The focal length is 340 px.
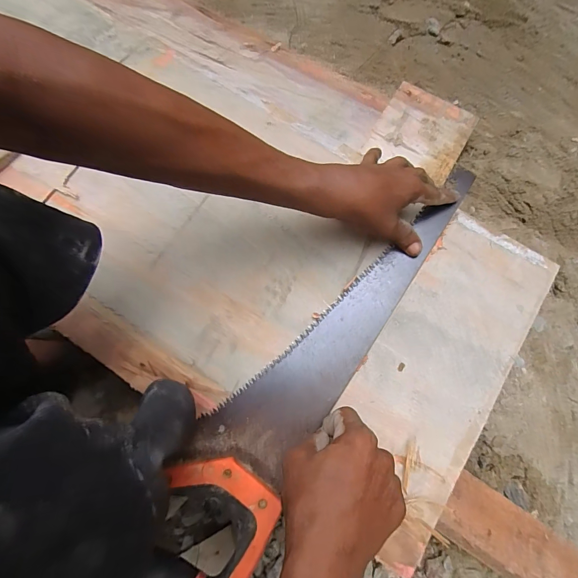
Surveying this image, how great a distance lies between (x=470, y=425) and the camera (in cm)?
31.1

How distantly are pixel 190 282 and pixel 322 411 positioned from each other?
0.617 feet

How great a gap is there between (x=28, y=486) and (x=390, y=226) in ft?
1.008

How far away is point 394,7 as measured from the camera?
68.6cm

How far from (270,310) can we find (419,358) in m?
0.159

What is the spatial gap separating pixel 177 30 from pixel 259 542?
747 millimetres

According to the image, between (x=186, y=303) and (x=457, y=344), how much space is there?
281mm

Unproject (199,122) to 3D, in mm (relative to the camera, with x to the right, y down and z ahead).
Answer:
(-55, -107, 233)

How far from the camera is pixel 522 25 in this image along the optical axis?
2.190 ft

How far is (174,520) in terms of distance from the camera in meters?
0.470

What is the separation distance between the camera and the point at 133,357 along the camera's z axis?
0.352m

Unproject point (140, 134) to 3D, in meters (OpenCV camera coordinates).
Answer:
(-0.085, -0.090, 0.216)

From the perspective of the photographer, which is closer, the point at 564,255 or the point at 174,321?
the point at 174,321

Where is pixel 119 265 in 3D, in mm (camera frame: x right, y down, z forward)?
(-176, -24, 389)

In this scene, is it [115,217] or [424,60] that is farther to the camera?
[424,60]

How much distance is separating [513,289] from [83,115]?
0.390 m

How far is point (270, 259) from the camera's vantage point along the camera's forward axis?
1.233ft

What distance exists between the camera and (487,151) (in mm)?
516

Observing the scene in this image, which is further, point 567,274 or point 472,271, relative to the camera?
point 567,274

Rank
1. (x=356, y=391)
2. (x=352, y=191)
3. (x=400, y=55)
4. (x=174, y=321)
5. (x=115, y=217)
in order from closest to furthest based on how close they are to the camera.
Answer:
(x=352, y=191)
(x=356, y=391)
(x=174, y=321)
(x=115, y=217)
(x=400, y=55)

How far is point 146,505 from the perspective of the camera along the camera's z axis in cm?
19.5

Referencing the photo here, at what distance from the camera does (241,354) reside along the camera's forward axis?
34.9 centimetres

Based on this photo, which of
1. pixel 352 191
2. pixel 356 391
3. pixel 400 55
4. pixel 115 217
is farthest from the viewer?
pixel 400 55
